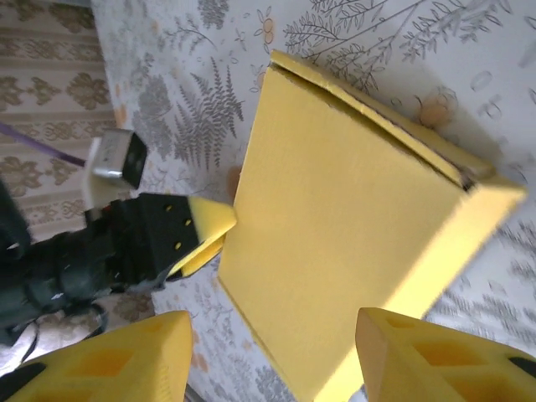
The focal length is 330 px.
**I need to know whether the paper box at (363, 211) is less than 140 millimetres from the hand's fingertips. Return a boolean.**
true

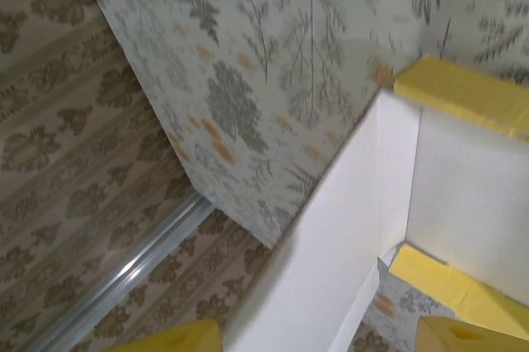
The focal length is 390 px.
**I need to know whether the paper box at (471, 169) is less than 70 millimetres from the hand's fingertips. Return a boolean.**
false

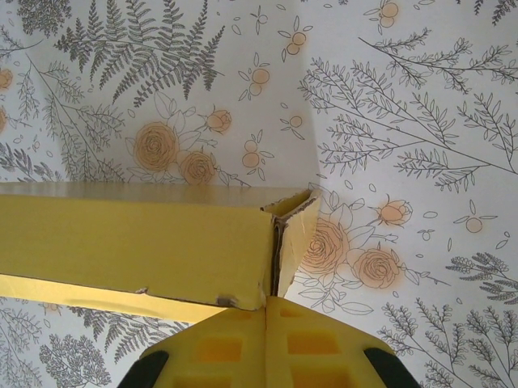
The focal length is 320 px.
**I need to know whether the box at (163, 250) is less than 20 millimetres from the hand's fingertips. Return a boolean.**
false

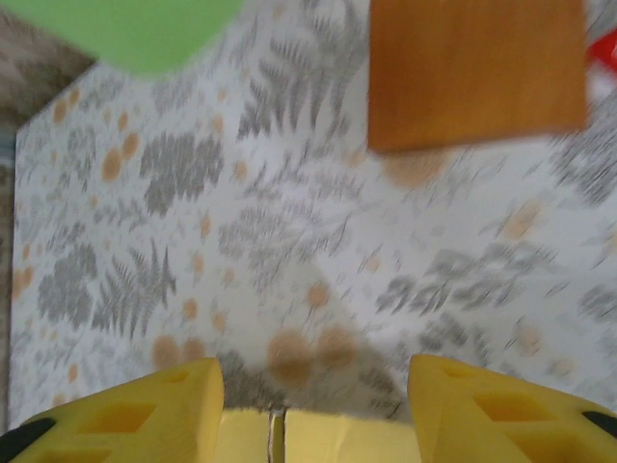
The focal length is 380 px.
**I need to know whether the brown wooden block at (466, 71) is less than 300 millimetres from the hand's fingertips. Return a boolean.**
true

